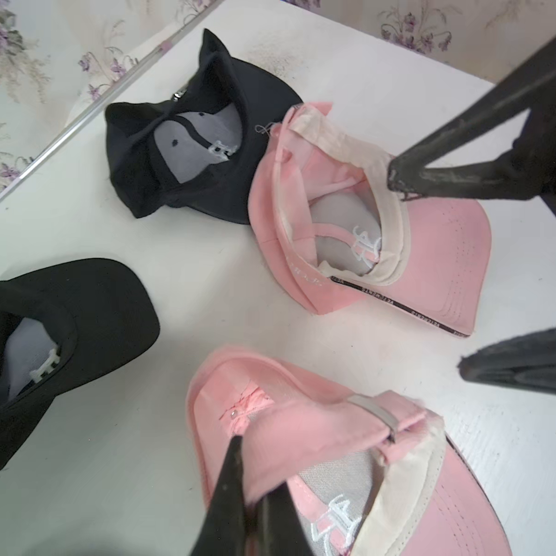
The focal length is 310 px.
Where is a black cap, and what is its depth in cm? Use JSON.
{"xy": [186, 155], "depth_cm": 39.4}
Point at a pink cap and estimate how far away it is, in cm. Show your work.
Pixel: (430, 259)
Edge pixels: (258, 166), (476, 311)
Size in the image = √((476 − 258)² + (311 − 166)²) = 262 px
True size ≈ 25.9 cm
Distance = focal length × true size / size in the image = 310 × 25.9 / 262 = 30.6 cm
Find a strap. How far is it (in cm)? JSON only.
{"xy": [281, 446], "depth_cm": 7.7}
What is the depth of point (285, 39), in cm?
49.1
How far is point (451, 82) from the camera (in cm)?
42.4
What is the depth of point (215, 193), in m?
0.358
